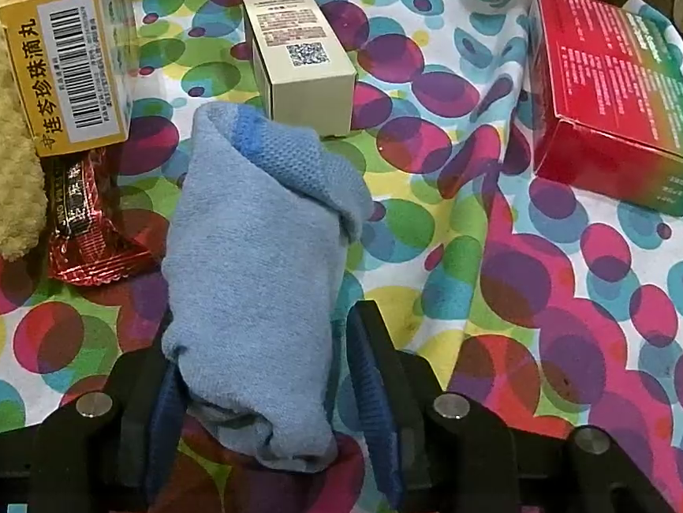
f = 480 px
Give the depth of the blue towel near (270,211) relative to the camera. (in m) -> 0.102 m
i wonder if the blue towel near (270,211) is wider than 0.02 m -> Yes
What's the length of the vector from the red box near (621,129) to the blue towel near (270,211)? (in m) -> 0.130 m
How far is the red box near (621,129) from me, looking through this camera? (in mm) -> 137 mm
